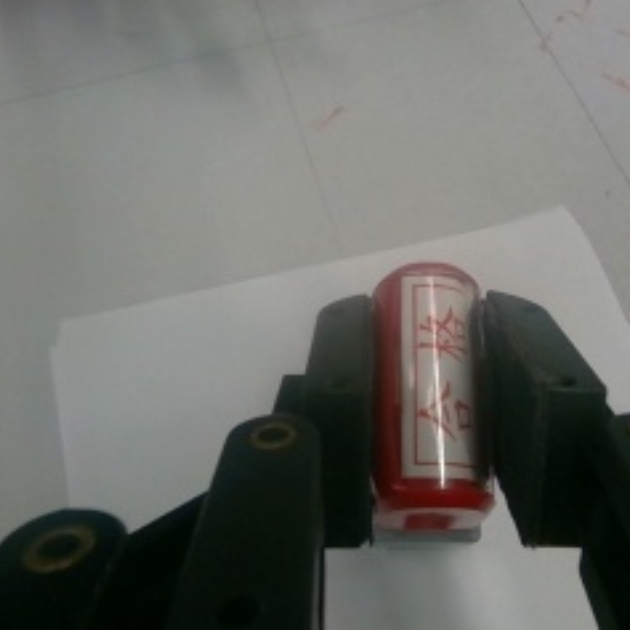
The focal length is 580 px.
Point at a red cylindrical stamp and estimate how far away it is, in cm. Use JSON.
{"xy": [429, 461], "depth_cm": 8.7}
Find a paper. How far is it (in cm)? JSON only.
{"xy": [171, 365], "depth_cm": 15.2}
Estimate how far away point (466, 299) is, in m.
0.10
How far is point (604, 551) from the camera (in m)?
0.07
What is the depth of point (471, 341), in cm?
9.8
